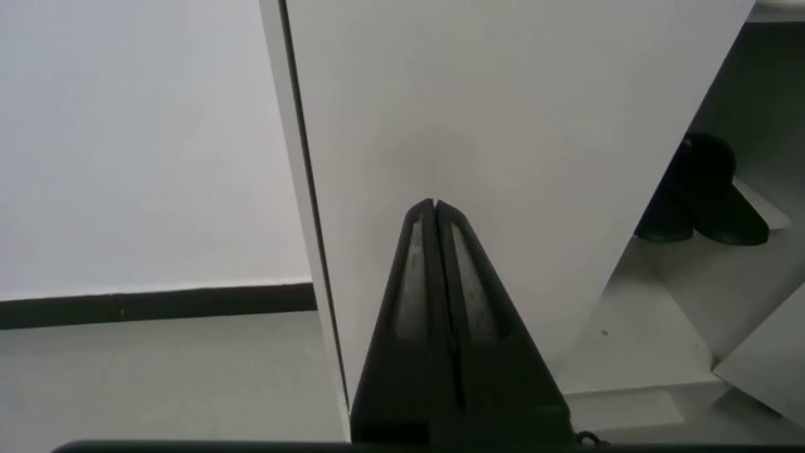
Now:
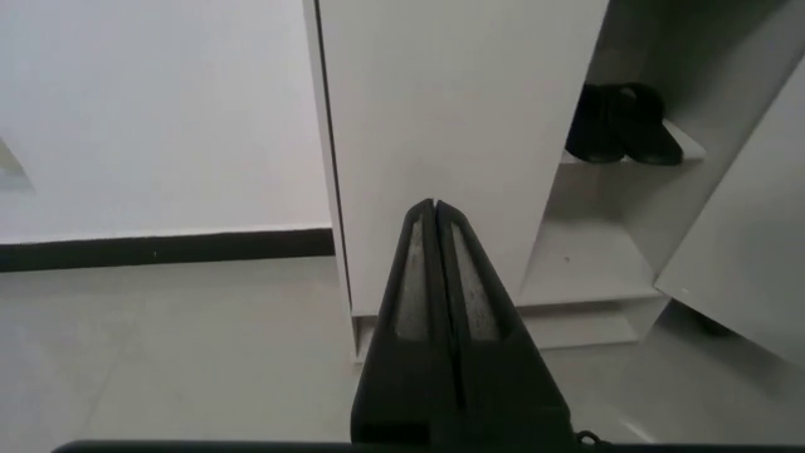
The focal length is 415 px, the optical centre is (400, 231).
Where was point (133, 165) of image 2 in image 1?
[90, 218]
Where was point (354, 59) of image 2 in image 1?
[337, 148]
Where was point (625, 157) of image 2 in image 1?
[694, 234]
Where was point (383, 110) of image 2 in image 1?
[381, 208]
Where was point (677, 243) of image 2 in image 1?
[748, 328]
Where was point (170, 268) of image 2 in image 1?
[141, 327]
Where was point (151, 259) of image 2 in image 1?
[119, 317]
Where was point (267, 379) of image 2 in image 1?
out of view
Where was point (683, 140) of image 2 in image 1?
[761, 206]
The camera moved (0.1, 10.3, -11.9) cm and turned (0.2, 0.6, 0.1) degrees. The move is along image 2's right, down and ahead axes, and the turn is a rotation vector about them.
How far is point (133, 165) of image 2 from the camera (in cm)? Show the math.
Match in image 1: (90, 218)
Lens distortion: small
With the camera's turn undone = (90, 218) rotated by (-0.2, -0.6, -0.1) degrees = (83, 220)
Parallax in y = 220 - 165 = 55 px
Pixels from centre = 220 - 231 = -11 px
Depth = (focal length * move down - pixels from centre * move ahead) / parallax = (415 * 10.3 - (-11) * (-11.9)) / 55 = (4274.5 - 130.9) / 55 = 4143.6 / 55 = 75.3 cm
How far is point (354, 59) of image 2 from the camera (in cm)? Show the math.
Match in image 1: (337, 148)
Lens distortion: small
With the camera's turn undone = (337, 148) rotated by (-0.2, -0.6, -0.1) degrees = (332, 149)
Parallax in y = 149 - 59 = 90 px
Pixels from centre = 149 - 231 = -82 px
Depth = (focal length * move down - pixels from centre * move ahead) / parallax = (415 * 10.3 - (-82) * (-11.9)) / 90 = (4274.5 - 975.8) / 90 = 3298.7 / 90 = 36.7 cm
